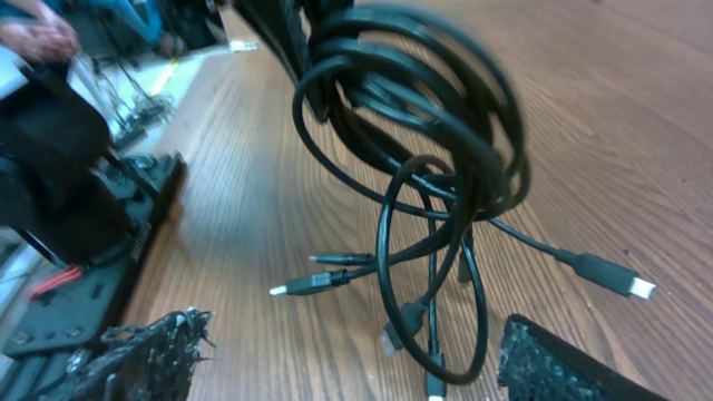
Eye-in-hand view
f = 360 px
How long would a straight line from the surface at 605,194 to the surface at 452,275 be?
Roughly 177 millimeters
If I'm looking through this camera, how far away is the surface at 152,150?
Roughly 496 millimeters
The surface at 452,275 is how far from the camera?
Roughly 294 millimeters
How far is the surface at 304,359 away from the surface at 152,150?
Roughly 385 millimeters
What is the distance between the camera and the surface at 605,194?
Roughly 340 millimeters
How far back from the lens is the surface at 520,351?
Roughly 88 millimeters
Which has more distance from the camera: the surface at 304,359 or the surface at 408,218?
The surface at 408,218
